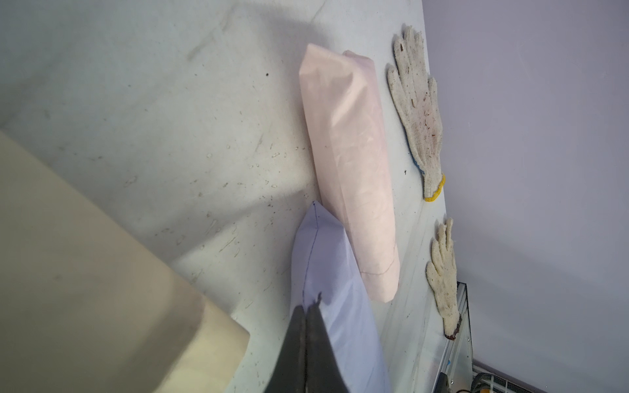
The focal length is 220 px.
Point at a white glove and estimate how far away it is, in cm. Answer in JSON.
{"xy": [411, 86], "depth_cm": 28.7}
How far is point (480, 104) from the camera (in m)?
0.38
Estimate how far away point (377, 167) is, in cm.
14.6
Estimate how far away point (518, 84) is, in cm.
34.2
